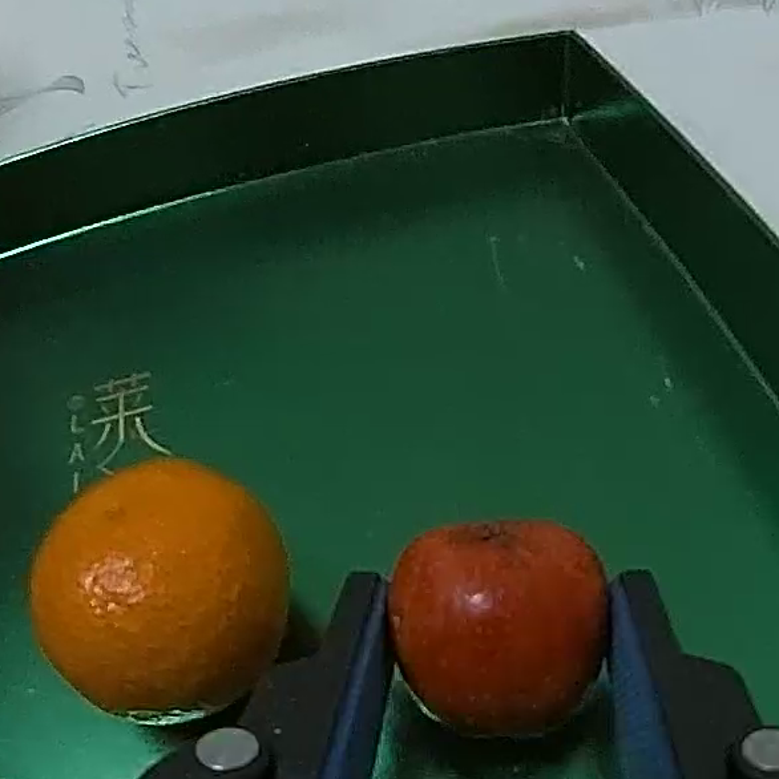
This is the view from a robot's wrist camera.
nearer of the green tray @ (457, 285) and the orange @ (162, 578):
The orange
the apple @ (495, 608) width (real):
2.9 centimeters
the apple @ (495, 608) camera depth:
10.3 centimeters
